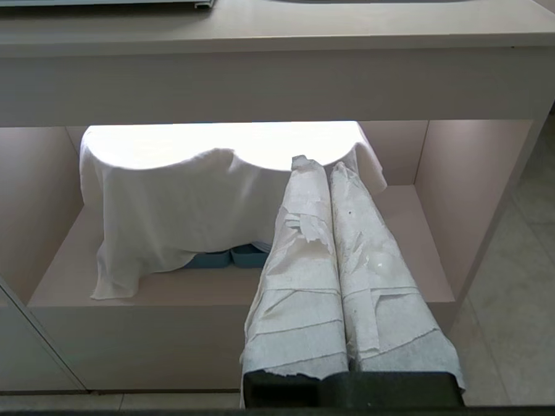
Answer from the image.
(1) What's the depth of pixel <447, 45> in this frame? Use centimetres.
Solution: 41.4 cm.
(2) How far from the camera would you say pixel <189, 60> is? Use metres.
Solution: 0.437 m.
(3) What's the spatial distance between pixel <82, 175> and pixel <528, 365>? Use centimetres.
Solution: 119.8 cm.
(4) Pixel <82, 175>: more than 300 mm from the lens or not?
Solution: Yes.
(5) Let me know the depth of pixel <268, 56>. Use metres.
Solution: 0.432 m.
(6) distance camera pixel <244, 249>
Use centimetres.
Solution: 79.9 cm.
